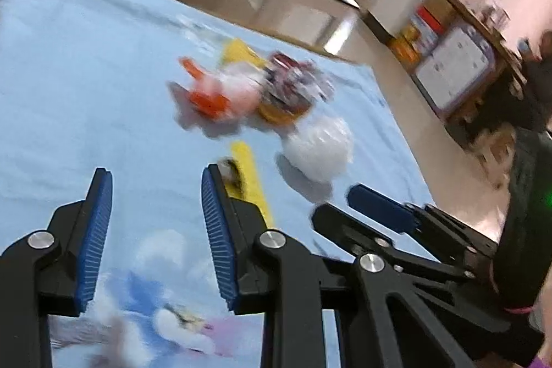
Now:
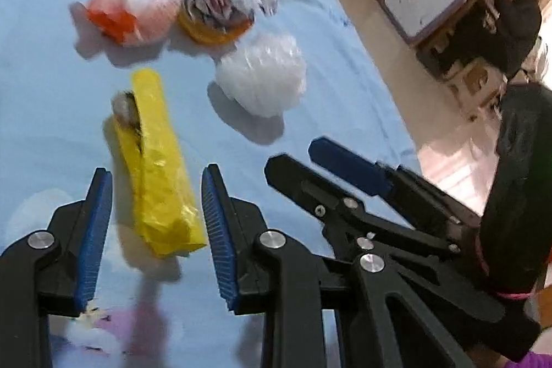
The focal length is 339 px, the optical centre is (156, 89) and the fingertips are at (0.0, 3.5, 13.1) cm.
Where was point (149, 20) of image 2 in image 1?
[238, 103]
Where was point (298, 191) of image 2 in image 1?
[339, 234]
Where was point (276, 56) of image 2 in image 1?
[331, 135]
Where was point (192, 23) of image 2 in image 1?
[266, 106]
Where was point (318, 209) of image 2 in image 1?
[355, 249]
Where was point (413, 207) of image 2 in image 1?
[436, 242]
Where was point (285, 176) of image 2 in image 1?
[328, 222]
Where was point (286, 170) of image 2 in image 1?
[329, 217]
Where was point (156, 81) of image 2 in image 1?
[249, 152]
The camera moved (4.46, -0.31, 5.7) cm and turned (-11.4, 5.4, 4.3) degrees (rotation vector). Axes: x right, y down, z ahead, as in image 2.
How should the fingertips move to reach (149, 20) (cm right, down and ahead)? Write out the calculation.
Match in image 1: (238, 103)
Lens distortion: small
Corrected for the turn = (238, 103) rotated by (11.4, -5.4, -4.3) degrees = (204, 30)
Parallax in x = 204 - 149 = 55 px
Pixels from centre = 204 - 156 = 48 px
Depth = (focal length · move right - pixels from centre · move ahead) / parallax = (339 · 4.46 - 48 · 5.7) / 55 = (1511.94 - 273.6) / 55 = 1238.34 / 55 = 22.5 cm
Right of the camera = (x - centre x) · depth / focal length = (149 - 156) · 22.5 / 339 = -0.5 cm
Down from the camera = (y - centre y) · depth / focal length = (20 - 89) · 22.5 / 339 = -4.6 cm
Offset = (right, down, depth) - fingertips = (-0.5, -4.6, 22.5) - (0.0, 3.5, 13.1) = (-0.5, -8.1, 9.4) cm
Between the fingers? no
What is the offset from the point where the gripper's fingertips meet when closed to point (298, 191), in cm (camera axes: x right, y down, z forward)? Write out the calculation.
Match in image 1: (339, 234)
Lens distortion: too large to triangulate
Estimated depth ≈ 14.5 cm
Right of the camera ≈ 6.7 cm
Down from the camera ≈ 4.8 cm
Offset = (right, down, depth) - fingertips = (6.7, 4.8, 14.5) - (0.0, 3.5, 13.1) = (6.7, 1.3, 1.4) cm
Between the fingers? no
